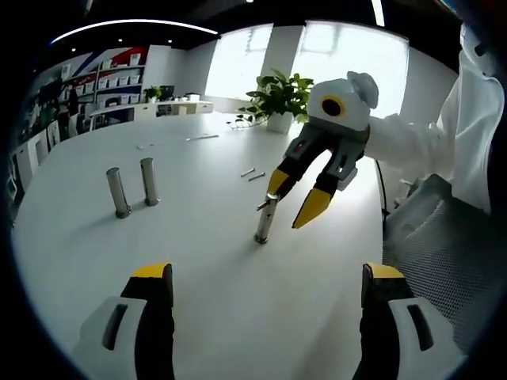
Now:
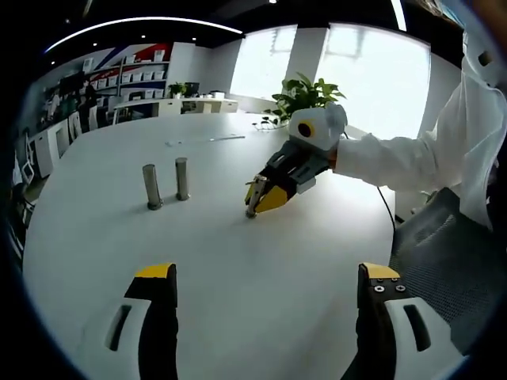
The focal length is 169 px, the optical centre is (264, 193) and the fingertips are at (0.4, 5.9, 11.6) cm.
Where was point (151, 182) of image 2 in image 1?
[116, 187]
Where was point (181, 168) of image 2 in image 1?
[146, 170]
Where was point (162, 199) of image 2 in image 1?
[130, 205]
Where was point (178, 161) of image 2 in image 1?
[143, 163]
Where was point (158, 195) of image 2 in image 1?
[124, 201]
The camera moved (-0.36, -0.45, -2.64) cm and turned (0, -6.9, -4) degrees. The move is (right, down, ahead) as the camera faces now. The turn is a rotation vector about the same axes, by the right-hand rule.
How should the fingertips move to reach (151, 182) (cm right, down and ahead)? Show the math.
In image 1: (116, 187)
Lens distortion: too large to triangulate
Depth by eye: about 19.3 cm
Right of the camera: about -15.5 cm
Down from the camera: about -1.5 cm
From the fingertips = (right, down, depth) - fingertips = (-15.5, -1.5, 19.3) - (0.4, 5.9, 11.6) = (-15.9, -7.4, 7.7) cm
Between the fingers? no
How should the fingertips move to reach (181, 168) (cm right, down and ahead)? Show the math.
In image 1: (146, 170)
Lens distortion: too large to triangulate
Depth by eye: about 21.8 cm
Right of the camera: about -11.9 cm
Down from the camera: about -3.6 cm
From the fingertips = (right, down, depth) - fingertips = (-11.9, -3.6, 21.8) - (0.4, 5.9, 11.6) = (-12.3, -9.5, 10.2) cm
Between the fingers? no
